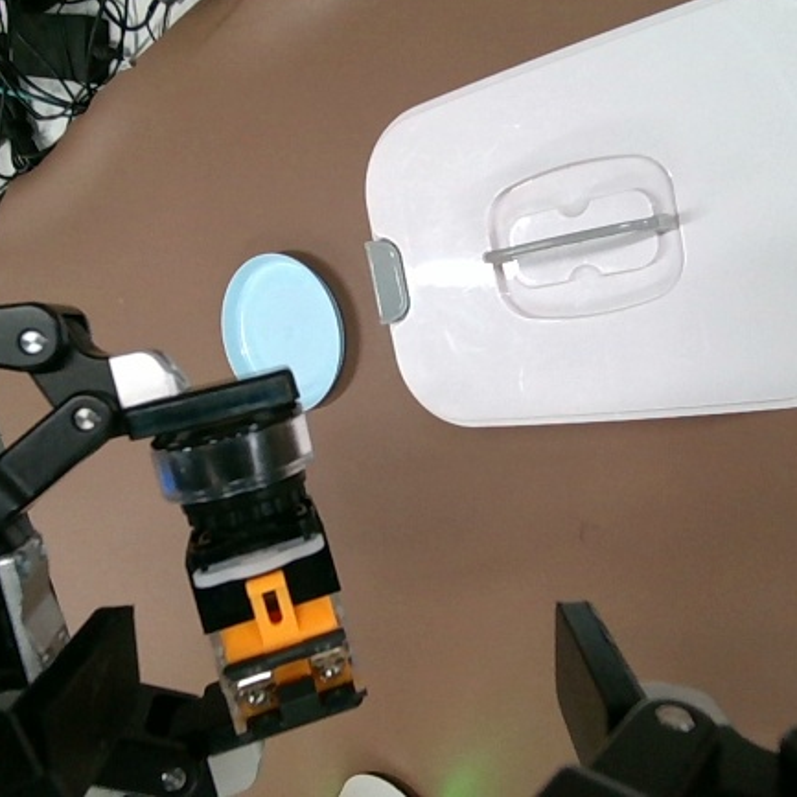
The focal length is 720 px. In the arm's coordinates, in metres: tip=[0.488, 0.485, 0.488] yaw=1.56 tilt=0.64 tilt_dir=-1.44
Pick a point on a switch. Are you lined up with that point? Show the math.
Switch: at (260, 560)
Spot straight below the gripper: (345, 617)
Offset right in the picture ≈ -0.012 m
Offset up in the picture ≈ 0.017 m
Picture right, in the arm's axes = (cos(yaw), sin(yaw)) = (cos(1.56), sin(1.56)) = (0.011, 1.000)
Picture up, in the arm's axes = (-sin(yaw), cos(yaw)) = (-1.000, 0.011)
Move = offset right × picture right + offset up × picture up = -0.012 × (0.011, 1.000) + 0.017 × (-1.000, 0.011) = (-0.017, -0.012) m
New position = tip + move = (0.488, 0.485) + (-0.017, -0.012) = (0.471, 0.473) m
Length of the move = √((-0.017)² + (-0.012)²) = 0.021 m
Lined up (within 0.02 m)? 0.021 ≥ 0.02, so no
